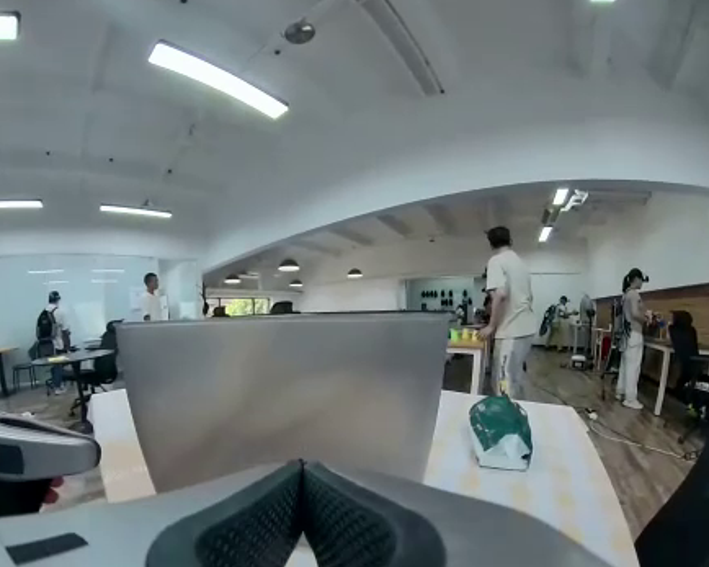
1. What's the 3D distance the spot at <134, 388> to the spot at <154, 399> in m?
About 0.03 metres.
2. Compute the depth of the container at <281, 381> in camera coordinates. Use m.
About 0.18 metres.
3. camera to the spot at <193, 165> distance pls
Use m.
About 3.91 metres.
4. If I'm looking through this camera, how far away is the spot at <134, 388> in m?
About 0.19 metres.
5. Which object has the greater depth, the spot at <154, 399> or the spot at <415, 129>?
The spot at <415, 129>.
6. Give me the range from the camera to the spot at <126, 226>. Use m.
About 4.10 metres.
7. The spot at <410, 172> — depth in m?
About 3.06 metres.
